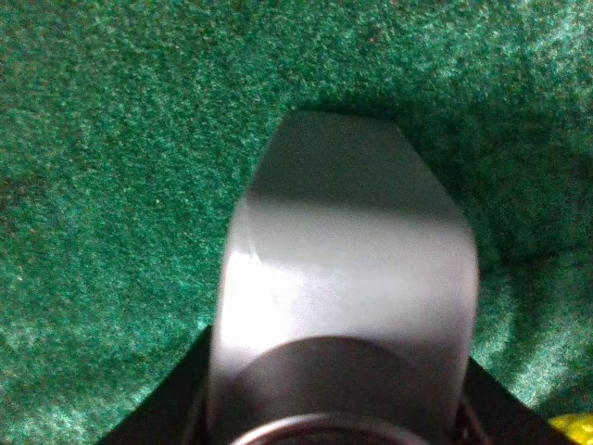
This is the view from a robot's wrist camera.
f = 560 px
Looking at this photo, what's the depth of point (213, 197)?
17.4 cm
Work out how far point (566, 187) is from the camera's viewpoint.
16.6 cm
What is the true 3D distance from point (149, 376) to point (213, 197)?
7.1 cm
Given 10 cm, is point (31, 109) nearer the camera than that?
no
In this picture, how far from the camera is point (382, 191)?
9.0 cm
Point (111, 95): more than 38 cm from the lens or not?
no
